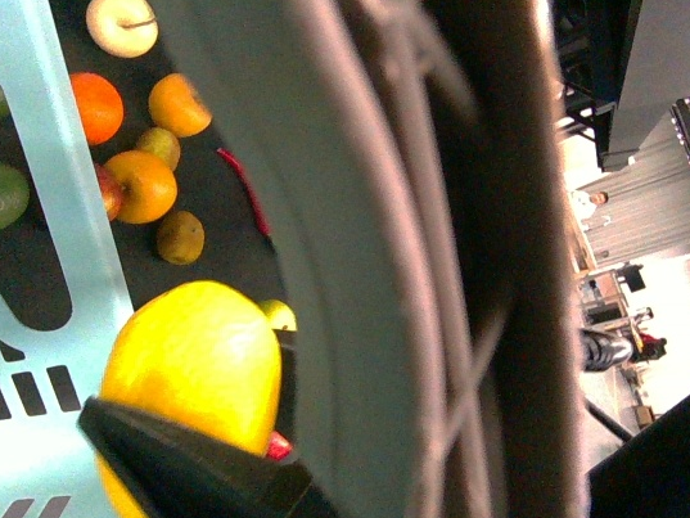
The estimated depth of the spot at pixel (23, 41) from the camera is 19.3cm.
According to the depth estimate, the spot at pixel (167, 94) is 65.7cm from the camera.
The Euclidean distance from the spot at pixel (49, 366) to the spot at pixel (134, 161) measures 37.2cm.
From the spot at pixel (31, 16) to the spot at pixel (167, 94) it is 49.1cm.
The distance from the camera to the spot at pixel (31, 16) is 19.3cm.
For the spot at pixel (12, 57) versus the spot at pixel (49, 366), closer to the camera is the spot at pixel (12, 57).
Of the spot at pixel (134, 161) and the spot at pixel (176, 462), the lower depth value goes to the spot at pixel (176, 462).
